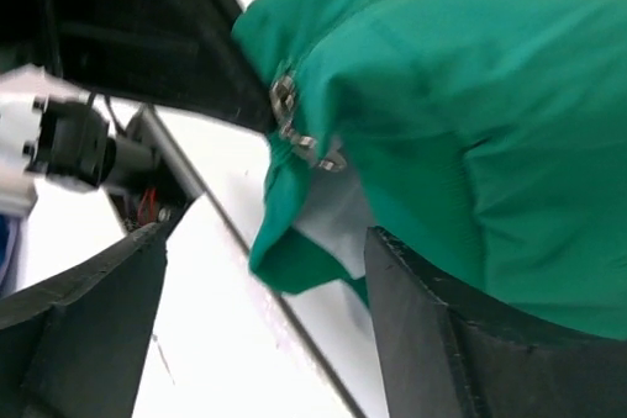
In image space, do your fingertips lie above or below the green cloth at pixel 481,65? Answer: Below.
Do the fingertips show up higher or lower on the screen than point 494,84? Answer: Lower.
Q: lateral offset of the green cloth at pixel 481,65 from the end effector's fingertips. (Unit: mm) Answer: Right: 59 mm.
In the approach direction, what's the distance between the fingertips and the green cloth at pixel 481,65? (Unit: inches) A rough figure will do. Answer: 1 in.
